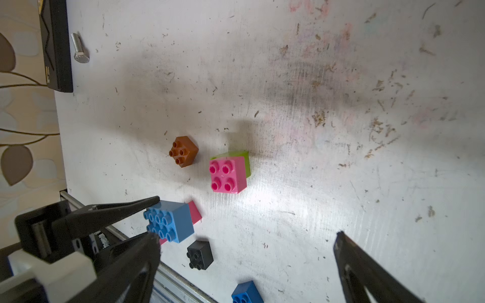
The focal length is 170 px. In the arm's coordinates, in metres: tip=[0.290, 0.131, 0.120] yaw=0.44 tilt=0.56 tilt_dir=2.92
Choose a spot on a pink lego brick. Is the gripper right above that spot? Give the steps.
Pink lego brick: at (226, 168)
Going straight down, the gripper lands at: (292, 182)
Gap right in the picture ≈ -0.054 m
Gap up in the picture ≈ 0.022 m
Picture right, in the arm's axes = (cos(yaw), sin(yaw)) = (cos(0.44), sin(0.44)) = (0.905, 0.426)
Picture up, in the arm's axes = (-sin(yaw), cos(yaw)) = (-0.426, 0.905)
Move = gap right * picture right + gap up * picture up = -0.054 * (0.905, 0.426) + 0.022 * (-0.426, 0.905) = (-0.058, -0.003) m
New position = tip + move = (0.290, 0.131) + (-0.058, -0.003) = (0.232, 0.128) m
Distance to move = sqrt((-0.058)^2 + (-0.003)^2) = 0.058 m
Lined up (within 0.02 m)? 0.058 >= 0.02, so no
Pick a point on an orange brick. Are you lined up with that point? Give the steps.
Orange brick: at (184, 149)
Going straight down, the gripper lands at: (292, 182)
Gap right in the picture ≈ -0.151 m
Gap up in the picture ≈ 0.029 m
Picture right, in the arm's axes = (cos(yaw), sin(yaw)) = (cos(0.44), sin(0.44)) = (0.905, 0.426)
Picture up, in the arm's axes = (-sin(yaw), cos(yaw)) = (-0.426, 0.905)
Move = gap right * picture right + gap up * picture up = -0.151 * (0.905, 0.426) + 0.029 * (-0.426, 0.905) = (-0.149, -0.038) m
New position = tip + move = (0.290, 0.131) + (-0.149, -0.038) = (0.141, 0.093) m
Distance to move = sqrt((-0.149)^2 + (-0.038)^2) = 0.154 m
Lined up (within 0.02 m)? 0.154 >= 0.02, so no
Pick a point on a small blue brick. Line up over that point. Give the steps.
Small blue brick: at (169, 217)
Going straight down, the gripper lands at: (292, 182)
Gap right in the picture ≈ -0.119 m
Gap up in the picture ≈ -0.034 m
Picture right, in the arm's axes = (cos(yaw), sin(yaw)) = (cos(0.44), sin(0.44)) = (0.905, 0.426)
Picture up, in the arm's axes = (-sin(yaw), cos(yaw)) = (-0.426, 0.905)
Move = gap right * picture right + gap up * picture up = -0.119 * (0.905, 0.426) + (-0.034) * (-0.426, 0.905) = (-0.093, -0.081) m
New position = tip + move = (0.290, 0.131) + (-0.093, -0.081) = (0.197, 0.050) m
Distance to move = sqrt((-0.093)^2 + (-0.081)^2) = 0.123 m
Already lined up (within 0.02 m)? 0.123 >= 0.02, so no
